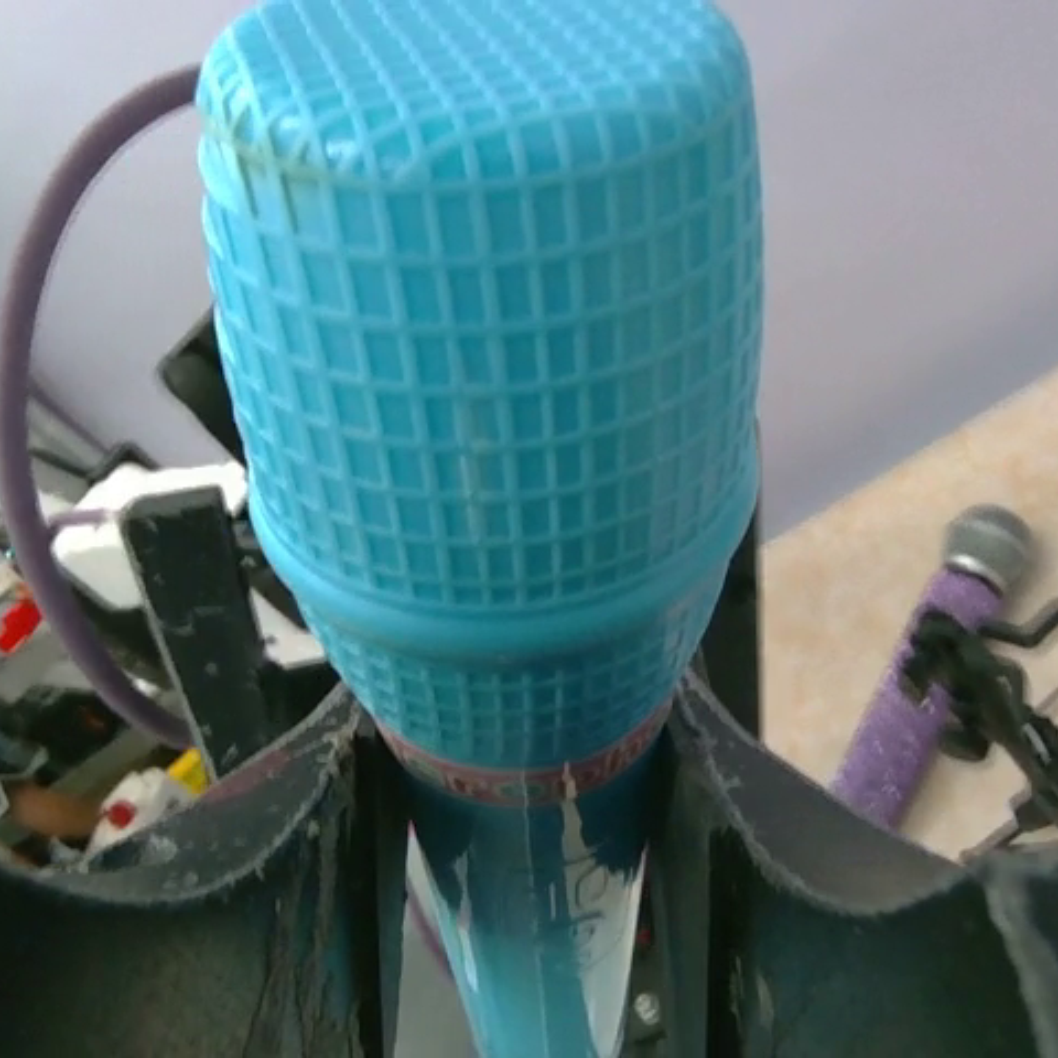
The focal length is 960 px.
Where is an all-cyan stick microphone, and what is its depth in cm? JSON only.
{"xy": [474, 397], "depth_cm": 6.5}
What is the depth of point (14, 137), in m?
0.636
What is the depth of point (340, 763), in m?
0.096
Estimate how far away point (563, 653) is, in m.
0.079
